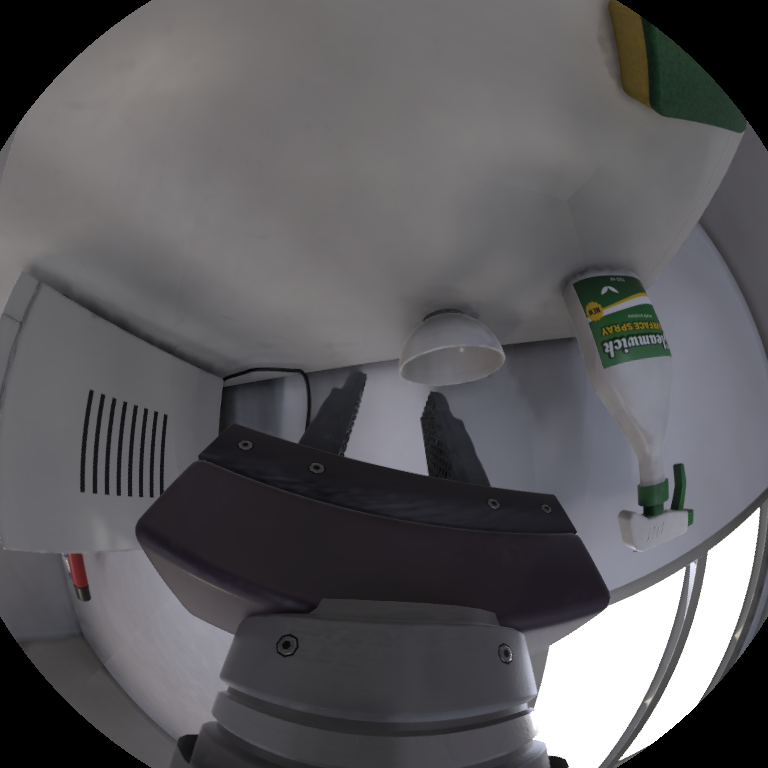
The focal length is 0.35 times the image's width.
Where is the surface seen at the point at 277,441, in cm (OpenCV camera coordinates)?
(-3.0, 1.6, 7.2)

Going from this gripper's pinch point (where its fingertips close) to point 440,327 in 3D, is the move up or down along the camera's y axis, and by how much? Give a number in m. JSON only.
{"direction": "up", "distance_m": 0.061}

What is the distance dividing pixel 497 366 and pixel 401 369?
108mm

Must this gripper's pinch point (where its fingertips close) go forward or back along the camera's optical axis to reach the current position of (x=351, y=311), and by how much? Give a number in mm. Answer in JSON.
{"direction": "forward", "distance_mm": 84}

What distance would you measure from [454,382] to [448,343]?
0.365 ft

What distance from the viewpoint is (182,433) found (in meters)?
0.292

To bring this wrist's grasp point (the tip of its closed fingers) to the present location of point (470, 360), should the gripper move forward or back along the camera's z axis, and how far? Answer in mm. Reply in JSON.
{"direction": "forward", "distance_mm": 132}

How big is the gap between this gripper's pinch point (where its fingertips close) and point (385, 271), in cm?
10.8

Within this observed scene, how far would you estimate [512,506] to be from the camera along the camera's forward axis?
0.068 meters

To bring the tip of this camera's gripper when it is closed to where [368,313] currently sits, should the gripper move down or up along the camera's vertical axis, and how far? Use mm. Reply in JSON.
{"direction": "up", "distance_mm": 83}

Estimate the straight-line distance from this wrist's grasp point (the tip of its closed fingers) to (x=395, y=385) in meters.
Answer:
0.209

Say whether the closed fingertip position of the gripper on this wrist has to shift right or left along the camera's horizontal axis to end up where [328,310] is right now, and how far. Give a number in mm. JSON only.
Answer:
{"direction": "left", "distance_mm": 64}

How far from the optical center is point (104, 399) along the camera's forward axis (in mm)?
181

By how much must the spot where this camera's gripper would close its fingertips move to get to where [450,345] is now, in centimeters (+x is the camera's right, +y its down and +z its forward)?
(5.0, -4.2, 4.0)

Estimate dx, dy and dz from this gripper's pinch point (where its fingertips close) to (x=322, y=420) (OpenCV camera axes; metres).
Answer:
(-0.033, 0.006, -0.076)

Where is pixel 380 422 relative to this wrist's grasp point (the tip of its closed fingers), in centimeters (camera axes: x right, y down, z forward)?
(-1.2, 4.5, 19.8)

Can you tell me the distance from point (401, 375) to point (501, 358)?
10.8 centimetres

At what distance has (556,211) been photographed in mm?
141

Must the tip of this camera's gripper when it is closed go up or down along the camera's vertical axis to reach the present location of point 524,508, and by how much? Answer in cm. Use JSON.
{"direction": "down", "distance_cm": 2.8}

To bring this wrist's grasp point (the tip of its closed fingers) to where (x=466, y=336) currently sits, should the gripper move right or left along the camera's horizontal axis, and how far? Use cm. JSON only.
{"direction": "right", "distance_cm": 6.5}
